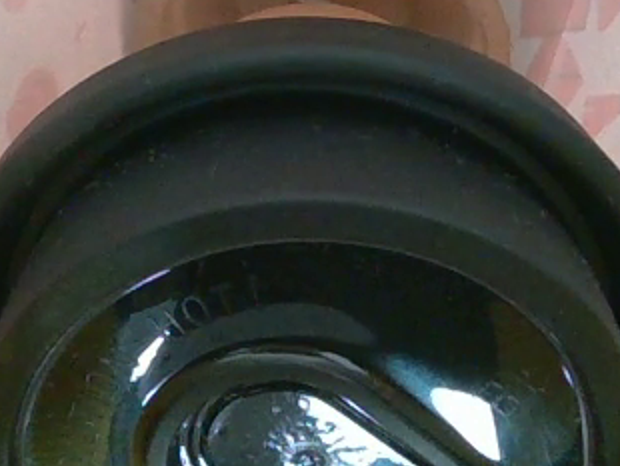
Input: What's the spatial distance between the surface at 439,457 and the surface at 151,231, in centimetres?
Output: approx 3.8 centimetres
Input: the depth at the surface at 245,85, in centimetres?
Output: Roughly 7.8 centimetres.
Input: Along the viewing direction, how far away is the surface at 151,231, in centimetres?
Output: About 6.8 centimetres.
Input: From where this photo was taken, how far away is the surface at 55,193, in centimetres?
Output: The camera is 8.3 centimetres from the surface at 55,193.
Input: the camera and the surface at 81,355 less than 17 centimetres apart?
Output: Yep
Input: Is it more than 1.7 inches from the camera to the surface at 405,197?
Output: Yep
